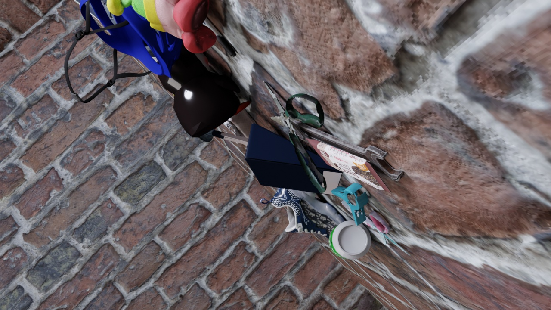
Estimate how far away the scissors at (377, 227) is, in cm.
78.2
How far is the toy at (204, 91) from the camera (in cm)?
77.9
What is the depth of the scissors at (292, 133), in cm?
57.6
